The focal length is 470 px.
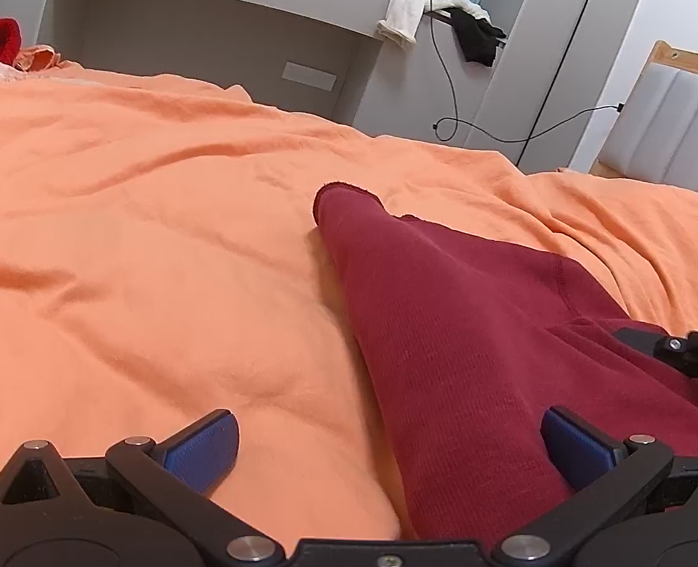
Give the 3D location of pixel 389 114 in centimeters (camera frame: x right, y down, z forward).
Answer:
(15.1, -67.5, 177.3)

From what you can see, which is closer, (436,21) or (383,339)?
(383,339)

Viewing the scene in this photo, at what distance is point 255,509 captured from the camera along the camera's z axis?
0.128 metres

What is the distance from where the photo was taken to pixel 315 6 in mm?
1528

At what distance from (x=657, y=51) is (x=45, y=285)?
1.840 meters

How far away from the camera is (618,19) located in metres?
1.630

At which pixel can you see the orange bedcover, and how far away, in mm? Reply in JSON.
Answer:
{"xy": [103, 244], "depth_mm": 226}

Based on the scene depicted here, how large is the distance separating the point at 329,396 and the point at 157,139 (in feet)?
1.028

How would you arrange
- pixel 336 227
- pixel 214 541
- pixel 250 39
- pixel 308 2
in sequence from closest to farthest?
pixel 214 541
pixel 336 227
pixel 308 2
pixel 250 39

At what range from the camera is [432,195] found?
497mm

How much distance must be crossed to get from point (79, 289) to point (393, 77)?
1743mm

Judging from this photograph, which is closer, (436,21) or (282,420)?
(282,420)

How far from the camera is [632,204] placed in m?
0.564

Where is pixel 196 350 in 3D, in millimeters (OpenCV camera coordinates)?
(-64, 27, 185)

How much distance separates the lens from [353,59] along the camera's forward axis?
2.079 metres

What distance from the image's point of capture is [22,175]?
261mm

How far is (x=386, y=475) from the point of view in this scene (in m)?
0.159

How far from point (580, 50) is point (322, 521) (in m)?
2.191
